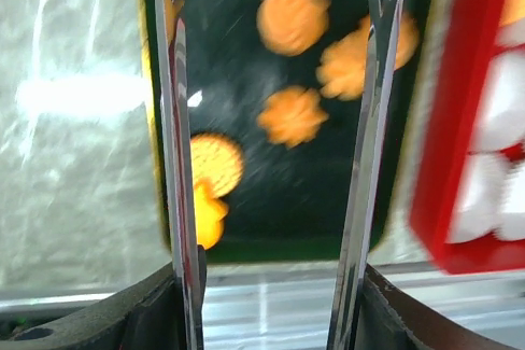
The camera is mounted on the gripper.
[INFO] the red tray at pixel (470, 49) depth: 26.5 cm
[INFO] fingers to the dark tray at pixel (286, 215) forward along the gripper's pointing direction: 13.7 cm
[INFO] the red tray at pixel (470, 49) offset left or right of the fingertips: right by 11.8 cm
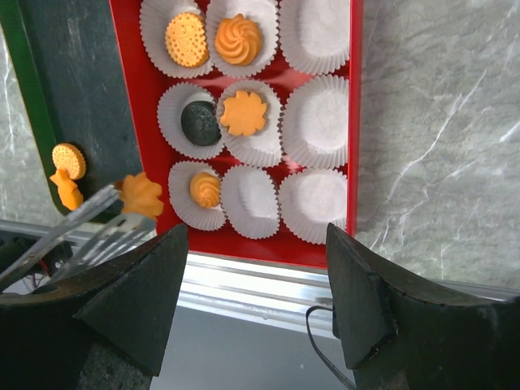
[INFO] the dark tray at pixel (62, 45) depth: 37.0 cm
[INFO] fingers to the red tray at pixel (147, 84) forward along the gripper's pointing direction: 19.5 cm
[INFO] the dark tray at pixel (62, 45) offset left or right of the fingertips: left by 23.6 cm
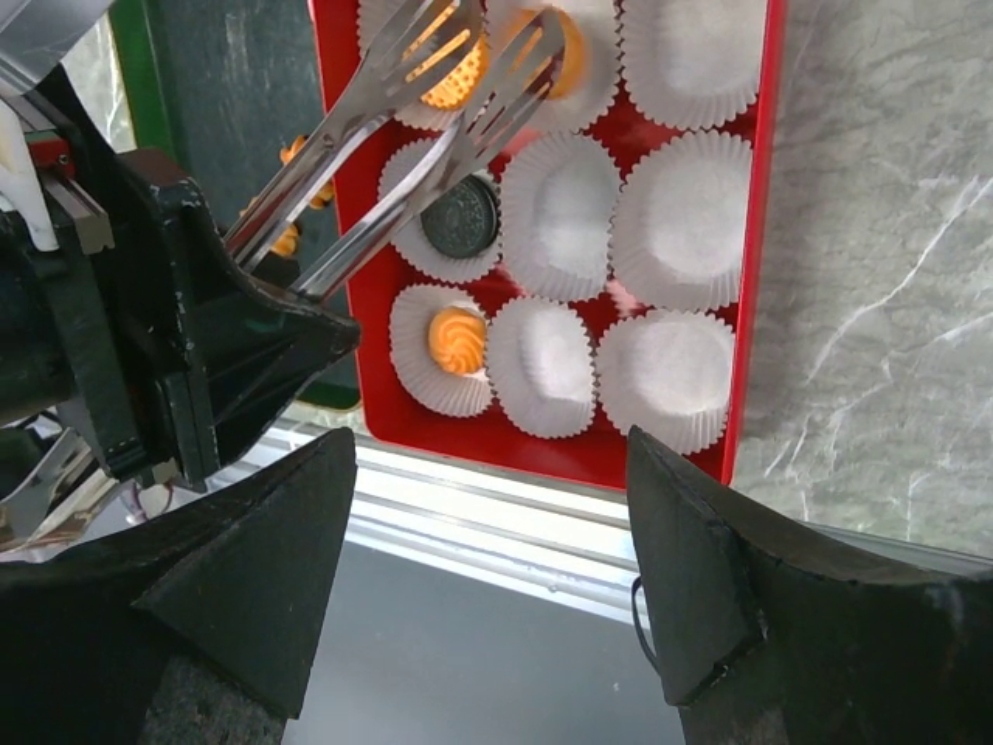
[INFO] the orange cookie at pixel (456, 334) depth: 36.0 cm
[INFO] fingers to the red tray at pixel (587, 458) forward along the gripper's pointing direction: 9.0 cm
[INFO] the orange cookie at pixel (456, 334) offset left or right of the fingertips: left by 2.6 cm
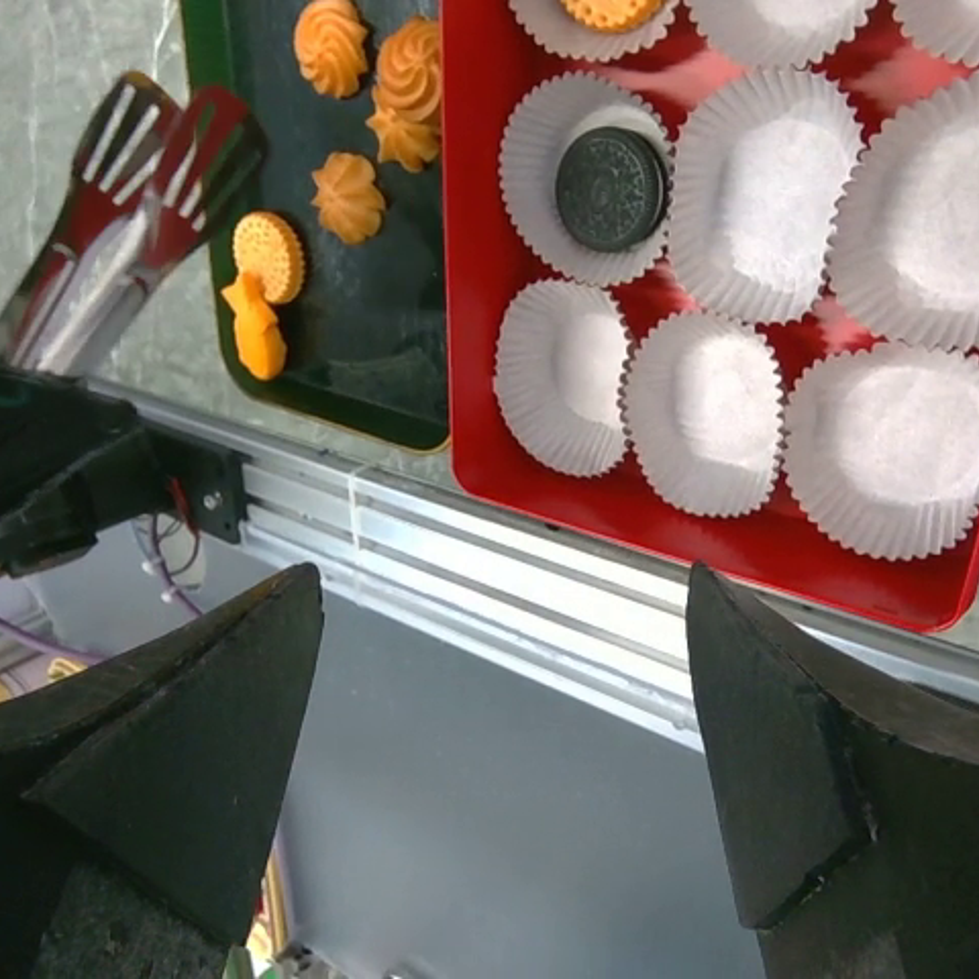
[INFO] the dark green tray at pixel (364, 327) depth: 42.4 cm
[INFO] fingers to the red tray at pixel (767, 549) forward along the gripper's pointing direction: 9.2 cm
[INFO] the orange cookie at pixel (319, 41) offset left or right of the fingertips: left by 9.1 cm
